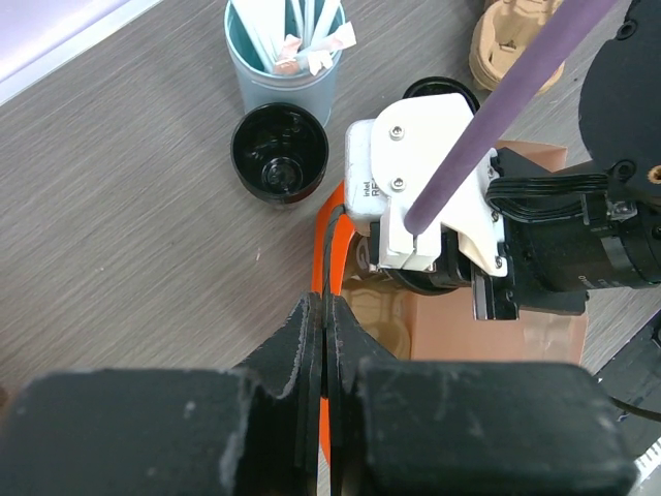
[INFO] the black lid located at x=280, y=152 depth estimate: 44.4 centimeters
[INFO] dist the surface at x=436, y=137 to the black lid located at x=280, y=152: 31.9 centimeters
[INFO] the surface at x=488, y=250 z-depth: 16.5 centimeters
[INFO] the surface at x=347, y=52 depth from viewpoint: 51.7 centimeters
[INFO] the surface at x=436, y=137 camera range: 14.6 centimeters
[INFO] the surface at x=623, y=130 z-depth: 13.6 centimeters
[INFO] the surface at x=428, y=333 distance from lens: 44.2 centimeters
